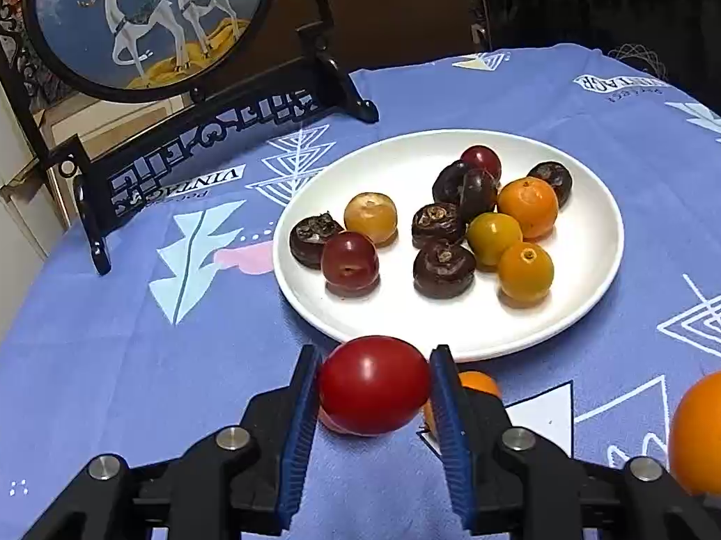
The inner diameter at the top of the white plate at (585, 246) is 24.5 centimetres.
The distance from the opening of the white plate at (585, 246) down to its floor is 2.9 centimetres.
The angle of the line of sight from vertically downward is 48°.
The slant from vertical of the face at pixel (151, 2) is 2°.
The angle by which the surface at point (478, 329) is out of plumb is 89°.
